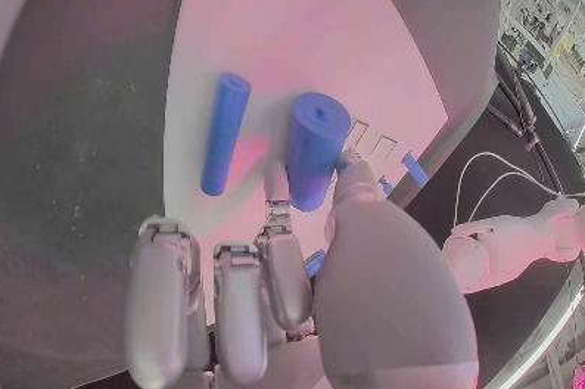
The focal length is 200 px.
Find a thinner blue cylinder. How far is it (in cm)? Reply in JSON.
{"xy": [224, 133], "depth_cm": 7.9}
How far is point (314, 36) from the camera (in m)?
0.09
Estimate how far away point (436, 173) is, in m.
0.66
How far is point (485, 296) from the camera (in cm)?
74.2
